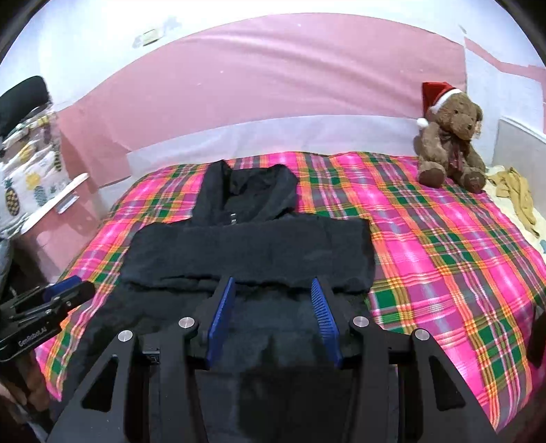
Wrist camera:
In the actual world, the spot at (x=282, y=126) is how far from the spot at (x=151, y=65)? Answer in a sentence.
Measured in 3D, the distance from the spot at (x=282, y=126) to the spot at (x=151, y=65) is 66.6 cm.

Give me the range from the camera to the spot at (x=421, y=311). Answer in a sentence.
From the viewpoint of this photo, the spot at (x=421, y=311) is 27.0 cm away.

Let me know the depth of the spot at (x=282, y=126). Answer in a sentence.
From where the picture was taken, the spot at (x=282, y=126) is about 79.5 cm away.

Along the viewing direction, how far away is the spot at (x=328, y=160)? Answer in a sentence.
In camera coordinates, the spot at (x=328, y=160) has a depth of 79.3 cm.

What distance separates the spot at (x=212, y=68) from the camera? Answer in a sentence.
The depth of the spot at (x=212, y=68) is 66.2 cm.

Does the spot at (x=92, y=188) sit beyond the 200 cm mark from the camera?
no

